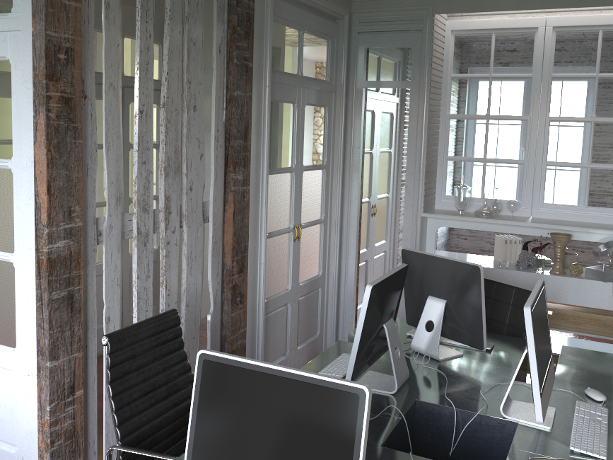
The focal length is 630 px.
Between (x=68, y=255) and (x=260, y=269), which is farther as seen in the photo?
(x=260, y=269)

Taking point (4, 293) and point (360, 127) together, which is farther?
point (360, 127)

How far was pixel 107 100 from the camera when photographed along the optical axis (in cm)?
263

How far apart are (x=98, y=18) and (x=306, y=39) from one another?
5.10 feet

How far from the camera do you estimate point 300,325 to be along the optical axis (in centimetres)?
460

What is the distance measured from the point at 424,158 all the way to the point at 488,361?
1.99 m

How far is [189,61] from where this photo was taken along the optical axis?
3.10 meters

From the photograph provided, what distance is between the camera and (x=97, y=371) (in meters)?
4.62

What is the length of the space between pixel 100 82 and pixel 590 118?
356 centimetres

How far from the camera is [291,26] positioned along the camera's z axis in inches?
158

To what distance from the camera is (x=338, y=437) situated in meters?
1.49

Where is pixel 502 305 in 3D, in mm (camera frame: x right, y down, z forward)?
(1177, 451, 3777)

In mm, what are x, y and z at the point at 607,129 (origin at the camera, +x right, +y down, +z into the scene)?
(2131, -708, 4380)

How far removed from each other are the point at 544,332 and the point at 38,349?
6.49 ft

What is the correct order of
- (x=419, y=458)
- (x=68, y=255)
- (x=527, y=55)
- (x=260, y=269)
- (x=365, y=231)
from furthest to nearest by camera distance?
1. (x=365, y=231)
2. (x=527, y=55)
3. (x=260, y=269)
4. (x=68, y=255)
5. (x=419, y=458)

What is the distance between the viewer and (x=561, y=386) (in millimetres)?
2746

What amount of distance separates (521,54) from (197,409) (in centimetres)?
388

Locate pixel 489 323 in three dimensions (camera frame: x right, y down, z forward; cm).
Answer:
(111, 57, 383)

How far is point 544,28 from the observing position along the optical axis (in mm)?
4447

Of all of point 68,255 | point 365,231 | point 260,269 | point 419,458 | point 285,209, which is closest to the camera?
point 419,458

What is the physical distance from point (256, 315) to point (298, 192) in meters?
0.94

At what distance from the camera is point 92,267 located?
2658 mm

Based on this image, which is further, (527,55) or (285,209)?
(527,55)
